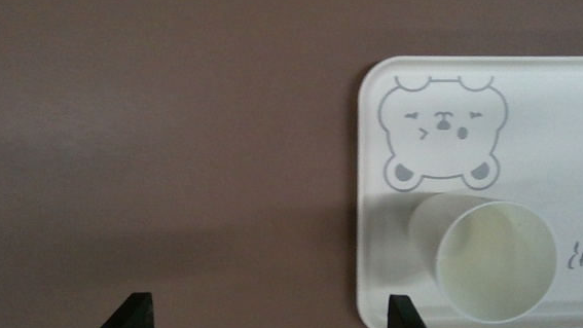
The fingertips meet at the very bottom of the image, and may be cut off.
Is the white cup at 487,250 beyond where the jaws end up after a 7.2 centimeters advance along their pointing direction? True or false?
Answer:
true
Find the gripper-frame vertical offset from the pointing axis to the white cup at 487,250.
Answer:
down 2.1 centimeters
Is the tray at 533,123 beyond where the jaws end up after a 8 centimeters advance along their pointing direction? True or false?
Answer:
true
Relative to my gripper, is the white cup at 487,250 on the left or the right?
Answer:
right
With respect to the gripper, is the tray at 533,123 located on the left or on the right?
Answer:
right
